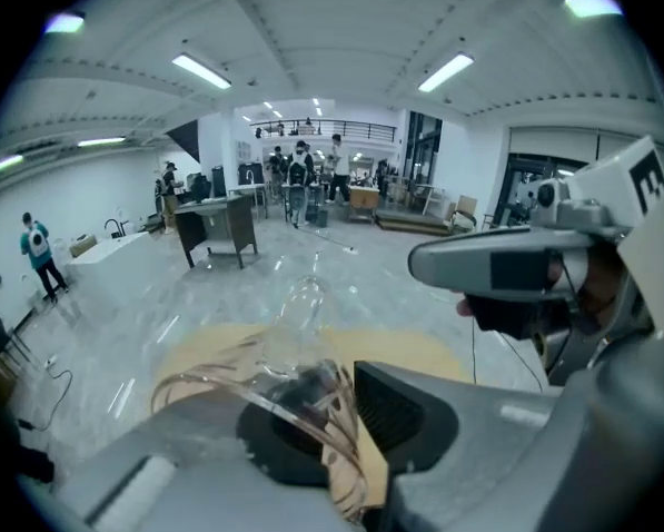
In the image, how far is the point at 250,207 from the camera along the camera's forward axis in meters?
1.822

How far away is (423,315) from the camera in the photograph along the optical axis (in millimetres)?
1251

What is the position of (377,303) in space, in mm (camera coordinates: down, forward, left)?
(316, 1375, -388)

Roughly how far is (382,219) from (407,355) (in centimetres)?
329.2

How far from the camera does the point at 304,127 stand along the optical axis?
5.138 meters

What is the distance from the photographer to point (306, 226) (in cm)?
315.9

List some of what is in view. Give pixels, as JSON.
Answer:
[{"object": "hall", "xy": [301, 171]}, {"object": "container", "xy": [295, 323]}]

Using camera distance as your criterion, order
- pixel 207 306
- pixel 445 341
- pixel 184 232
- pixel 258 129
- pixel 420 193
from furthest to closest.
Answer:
pixel 258 129
pixel 420 193
pixel 184 232
pixel 207 306
pixel 445 341

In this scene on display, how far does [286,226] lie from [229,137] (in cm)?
238.6

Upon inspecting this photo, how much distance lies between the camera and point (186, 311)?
115.0 cm

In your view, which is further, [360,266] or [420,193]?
[420,193]

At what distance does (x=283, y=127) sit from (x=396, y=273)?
6573 mm

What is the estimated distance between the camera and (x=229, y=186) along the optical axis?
10.996 ft

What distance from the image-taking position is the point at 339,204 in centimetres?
400.7

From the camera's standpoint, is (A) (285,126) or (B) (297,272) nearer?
(B) (297,272)

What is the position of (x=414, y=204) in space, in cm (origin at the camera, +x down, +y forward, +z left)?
(-174.3, 427.0, -225.6)

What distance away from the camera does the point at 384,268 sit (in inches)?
75.09

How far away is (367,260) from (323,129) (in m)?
5.791
